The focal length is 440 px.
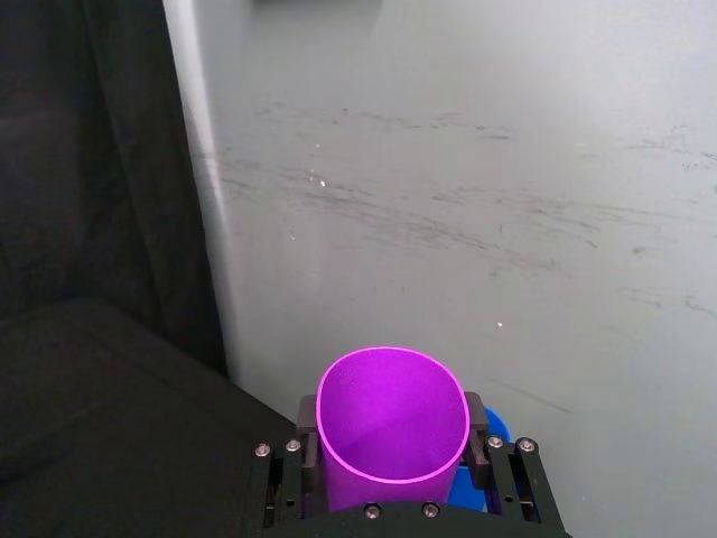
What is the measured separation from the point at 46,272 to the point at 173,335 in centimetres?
25.3

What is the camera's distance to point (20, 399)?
0.52 meters

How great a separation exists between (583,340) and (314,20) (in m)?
0.55

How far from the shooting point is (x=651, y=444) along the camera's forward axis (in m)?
0.50

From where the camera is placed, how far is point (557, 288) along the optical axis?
1.675ft

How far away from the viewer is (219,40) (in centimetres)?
77.3

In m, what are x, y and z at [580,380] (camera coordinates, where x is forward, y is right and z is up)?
(0.529, 0.269, -0.134)

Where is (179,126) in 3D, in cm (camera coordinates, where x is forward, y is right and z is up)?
(82.5, -33.5, 27.0)

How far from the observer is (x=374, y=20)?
1.831 feet

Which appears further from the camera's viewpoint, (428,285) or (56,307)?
(56,307)

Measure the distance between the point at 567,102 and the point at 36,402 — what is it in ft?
2.22

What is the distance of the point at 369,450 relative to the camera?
0.582ft

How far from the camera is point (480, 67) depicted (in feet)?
1.60

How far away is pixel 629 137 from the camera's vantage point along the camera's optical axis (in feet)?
1.37

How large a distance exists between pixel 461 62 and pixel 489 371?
0.40m

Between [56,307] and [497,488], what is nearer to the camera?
[497,488]

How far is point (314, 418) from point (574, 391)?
19.29 inches

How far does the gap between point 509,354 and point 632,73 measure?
350mm

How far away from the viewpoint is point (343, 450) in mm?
174

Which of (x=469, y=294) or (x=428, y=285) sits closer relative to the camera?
(x=469, y=294)

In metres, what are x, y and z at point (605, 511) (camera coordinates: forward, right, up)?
(0.567, 0.321, -0.314)

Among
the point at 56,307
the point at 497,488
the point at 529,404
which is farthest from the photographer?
the point at 56,307

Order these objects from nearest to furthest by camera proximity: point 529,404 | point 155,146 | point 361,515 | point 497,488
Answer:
point 361,515 < point 497,488 < point 529,404 < point 155,146
